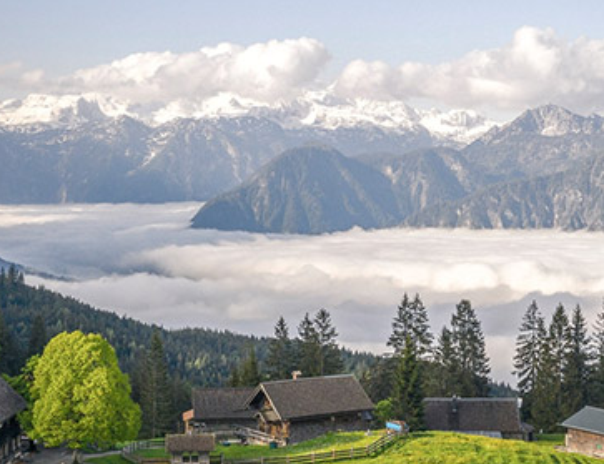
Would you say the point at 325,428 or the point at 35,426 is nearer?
the point at 35,426

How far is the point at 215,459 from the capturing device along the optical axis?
2415 inches

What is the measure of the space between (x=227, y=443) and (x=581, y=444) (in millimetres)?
32665

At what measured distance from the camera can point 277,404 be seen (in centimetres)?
7612

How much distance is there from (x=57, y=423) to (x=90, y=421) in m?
2.76

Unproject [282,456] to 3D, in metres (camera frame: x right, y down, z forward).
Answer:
(-1.54, 17.47, 63.08)

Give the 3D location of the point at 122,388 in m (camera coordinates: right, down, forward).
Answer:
(-14.17, 12.41, 64.91)

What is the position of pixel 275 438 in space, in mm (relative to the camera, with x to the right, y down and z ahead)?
(-2492, 19507, 76733)

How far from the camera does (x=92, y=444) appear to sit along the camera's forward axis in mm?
72548

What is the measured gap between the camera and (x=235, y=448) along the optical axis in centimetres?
7094

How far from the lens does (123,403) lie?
2508 inches

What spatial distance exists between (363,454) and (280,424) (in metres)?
15.7

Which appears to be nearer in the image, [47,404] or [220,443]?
[47,404]

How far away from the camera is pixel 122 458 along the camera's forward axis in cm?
6628

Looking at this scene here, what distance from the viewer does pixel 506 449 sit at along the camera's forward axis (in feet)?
213

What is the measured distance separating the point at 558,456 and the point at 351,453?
16945 mm

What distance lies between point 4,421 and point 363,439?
29347mm

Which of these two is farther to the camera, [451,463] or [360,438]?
[360,438]

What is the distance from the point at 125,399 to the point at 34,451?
12276mm

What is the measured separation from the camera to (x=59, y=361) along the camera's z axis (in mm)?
64499

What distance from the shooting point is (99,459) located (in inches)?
2605
